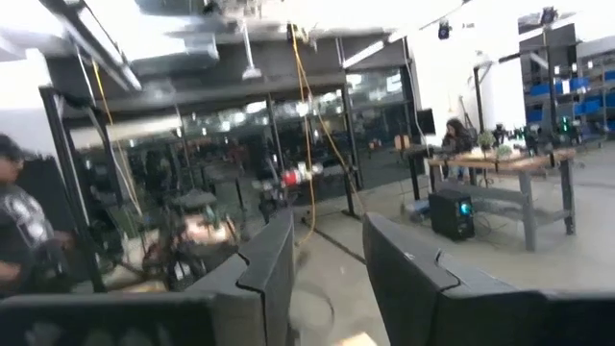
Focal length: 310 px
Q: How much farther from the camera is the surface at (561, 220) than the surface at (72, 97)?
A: 153 cm
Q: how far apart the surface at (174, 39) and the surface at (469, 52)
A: 456 cm
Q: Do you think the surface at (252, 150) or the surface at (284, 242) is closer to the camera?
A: The surface at (284, 242)
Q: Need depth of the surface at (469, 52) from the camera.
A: 518 cm
